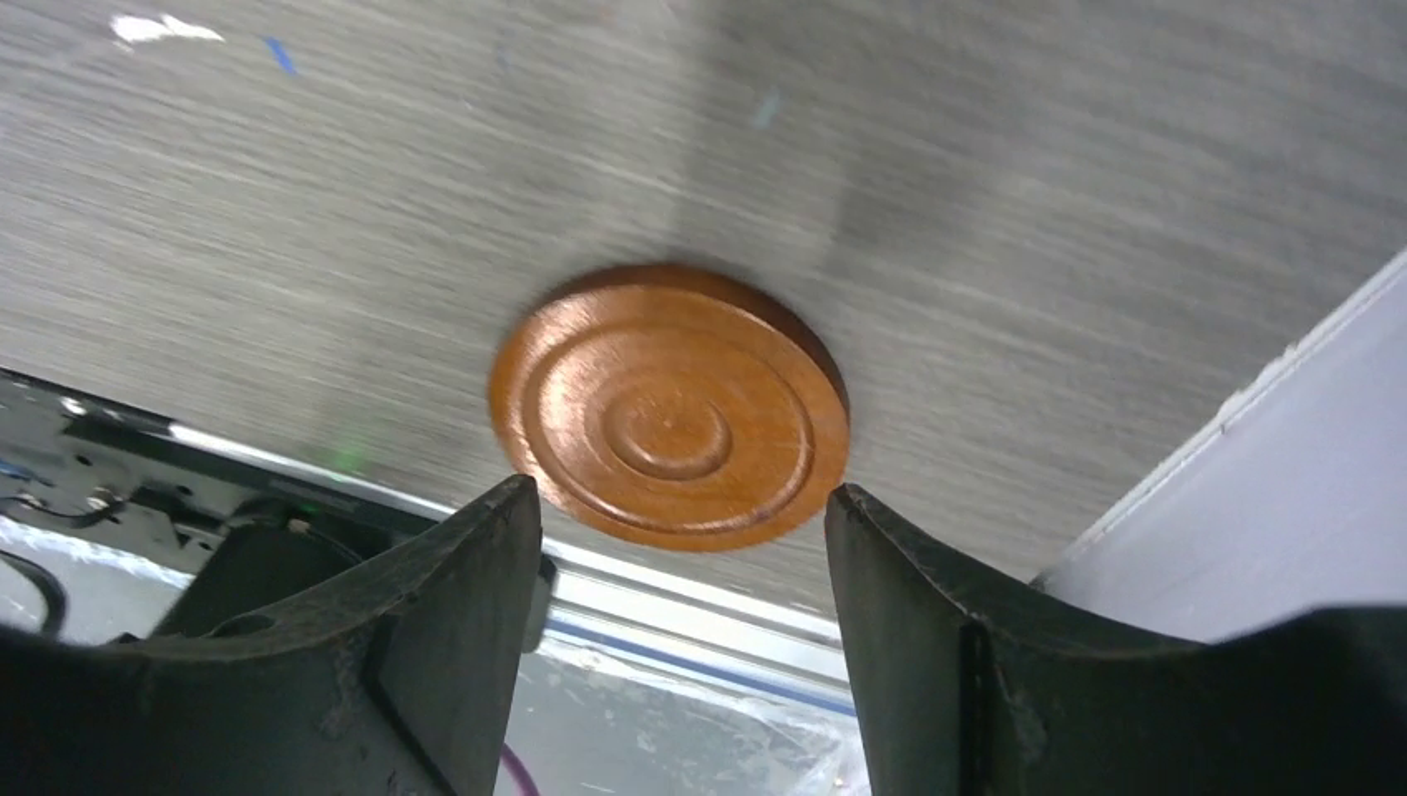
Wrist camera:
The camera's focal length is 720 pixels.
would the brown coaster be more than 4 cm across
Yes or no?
Yes

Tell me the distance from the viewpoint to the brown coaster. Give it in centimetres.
I'd estimate 21.7 cm.

